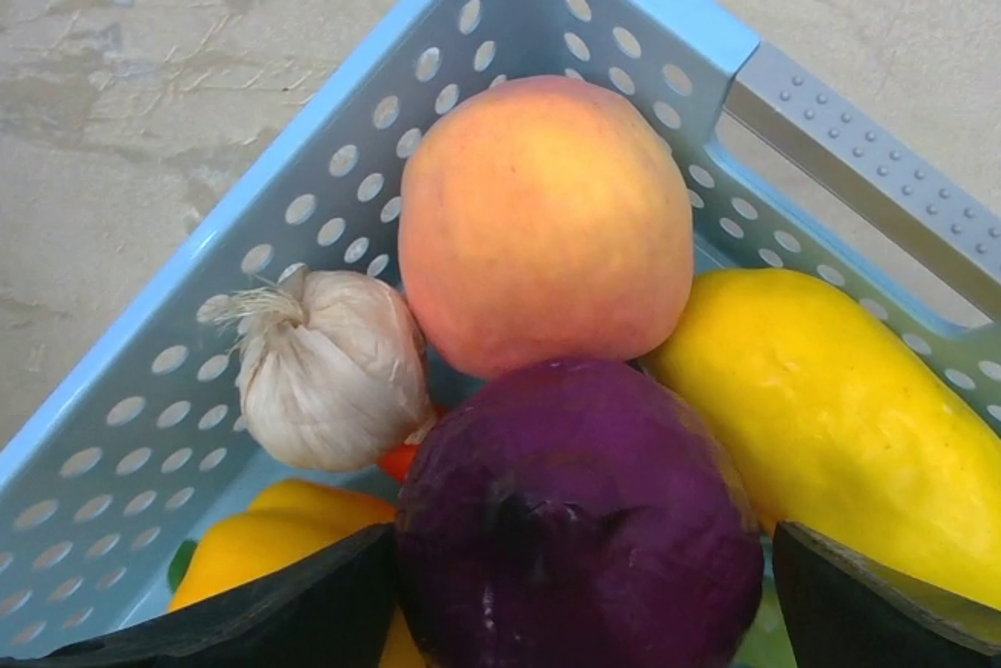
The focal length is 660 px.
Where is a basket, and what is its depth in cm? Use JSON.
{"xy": [118, 443], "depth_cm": 15.1}
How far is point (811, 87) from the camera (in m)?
0.136
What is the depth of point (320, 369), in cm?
13.7
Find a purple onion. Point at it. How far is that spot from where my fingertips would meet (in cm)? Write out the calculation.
Where the fingertips would meet: at (581, 537), depth ≈ 14.6 cm
Purple onion: at (575, 519), depth ≈ 10.5 cm
Forward = object depth − fingertip depth = 10.5 − 14.6 = -4.1 cm
Right of the fingertips ≈ 0.0 cm
Down from the fingertips ≈ -1.3 cm
Total distance = √(forward² + right² + down²) = √((-4.1)² + 0.0² + (-1.3)²) = 4.3 cm
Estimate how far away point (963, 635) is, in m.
0.079
